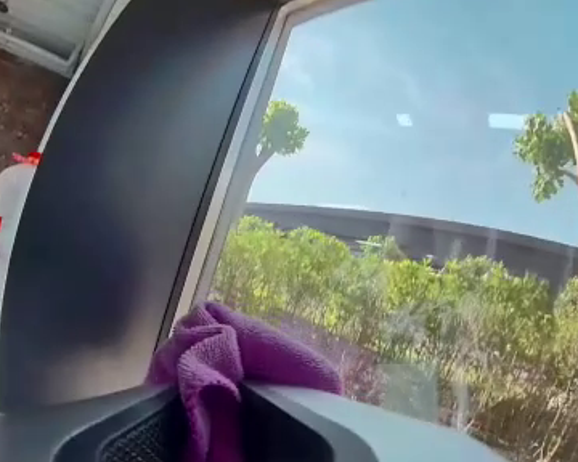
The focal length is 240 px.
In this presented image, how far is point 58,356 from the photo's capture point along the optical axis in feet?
0.31

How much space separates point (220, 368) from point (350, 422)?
5.2 centimetres

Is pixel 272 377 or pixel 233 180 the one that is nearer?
pixel 272 377

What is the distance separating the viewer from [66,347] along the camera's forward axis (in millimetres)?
99

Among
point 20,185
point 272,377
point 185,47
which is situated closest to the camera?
point 272,377

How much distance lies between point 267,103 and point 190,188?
11.6 centimetres

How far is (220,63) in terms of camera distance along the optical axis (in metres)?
0.18

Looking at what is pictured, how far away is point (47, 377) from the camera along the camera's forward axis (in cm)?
8.7

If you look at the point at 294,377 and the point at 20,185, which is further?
the point at 20,185

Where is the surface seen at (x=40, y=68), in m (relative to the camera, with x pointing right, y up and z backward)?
(-2.999, 2.334, -1.831)

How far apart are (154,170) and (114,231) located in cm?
4.9

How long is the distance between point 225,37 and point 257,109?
69 millimetres

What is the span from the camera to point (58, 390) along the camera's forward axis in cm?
9.2

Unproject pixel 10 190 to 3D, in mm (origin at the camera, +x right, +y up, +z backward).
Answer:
(-928, 183, -490)

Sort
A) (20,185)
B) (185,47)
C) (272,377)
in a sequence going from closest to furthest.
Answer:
(272,377) < (185,47) < (20,185)

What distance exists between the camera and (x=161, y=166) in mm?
147

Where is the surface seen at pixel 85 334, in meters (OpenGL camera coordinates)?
(-0.127, -0.065, -0.110)

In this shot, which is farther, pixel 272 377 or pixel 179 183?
pixel 179 183

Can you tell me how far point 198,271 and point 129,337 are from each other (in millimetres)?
72

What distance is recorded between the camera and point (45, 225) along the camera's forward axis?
90mm

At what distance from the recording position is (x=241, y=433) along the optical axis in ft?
0.26

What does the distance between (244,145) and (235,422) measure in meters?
0.20

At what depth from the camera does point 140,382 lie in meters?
0.14
